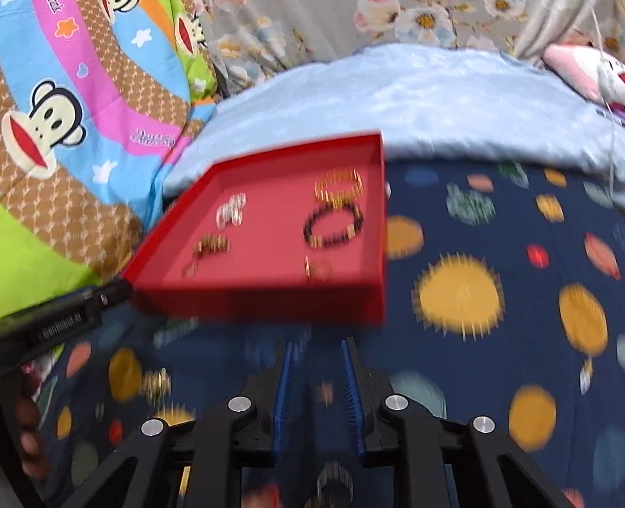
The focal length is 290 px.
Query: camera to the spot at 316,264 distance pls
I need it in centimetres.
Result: 24.7 cm
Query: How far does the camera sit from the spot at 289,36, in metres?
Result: 0.858 m
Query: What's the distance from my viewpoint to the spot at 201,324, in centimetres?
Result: 22.3 cm
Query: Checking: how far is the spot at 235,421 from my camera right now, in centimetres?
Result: 6.7 cm
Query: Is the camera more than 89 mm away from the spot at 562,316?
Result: yes
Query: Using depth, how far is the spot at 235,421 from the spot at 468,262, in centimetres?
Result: 20.5 cm
